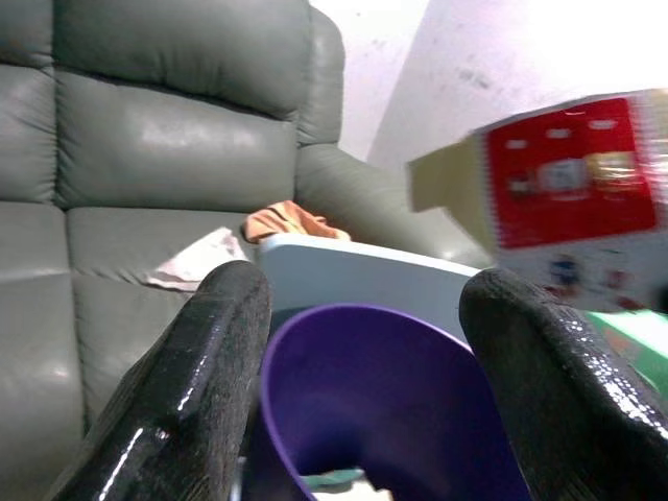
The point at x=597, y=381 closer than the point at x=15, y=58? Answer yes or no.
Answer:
Yes
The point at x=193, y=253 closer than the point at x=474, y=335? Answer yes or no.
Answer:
No
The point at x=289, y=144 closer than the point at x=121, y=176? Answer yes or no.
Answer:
No
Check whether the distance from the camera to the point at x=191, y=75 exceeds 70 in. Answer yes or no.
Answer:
No
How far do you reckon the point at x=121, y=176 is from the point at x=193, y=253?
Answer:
10.0 in
